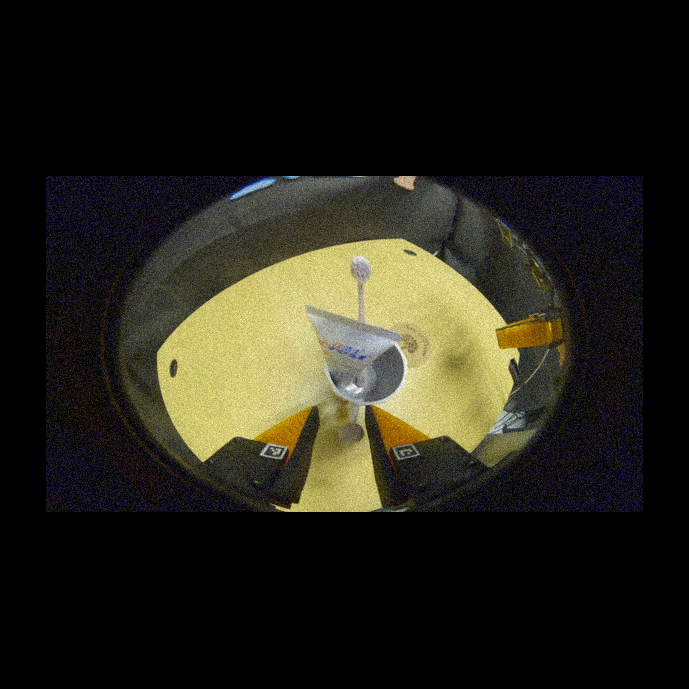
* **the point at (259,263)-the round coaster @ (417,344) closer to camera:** The round coaster @ (417,344).
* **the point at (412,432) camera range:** 8 cm.
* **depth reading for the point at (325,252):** 39 cm.
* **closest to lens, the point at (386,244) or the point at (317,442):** The point at (317,442).
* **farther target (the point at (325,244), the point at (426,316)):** The point at (325,244).
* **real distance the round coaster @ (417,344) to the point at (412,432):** 20 cm.
